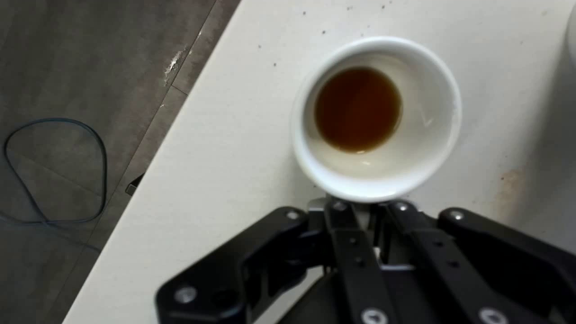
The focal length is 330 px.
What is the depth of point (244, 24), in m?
0.16
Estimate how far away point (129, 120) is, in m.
1.03
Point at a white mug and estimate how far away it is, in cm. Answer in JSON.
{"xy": [371, 177], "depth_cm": 14.8}
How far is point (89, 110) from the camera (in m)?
1.02
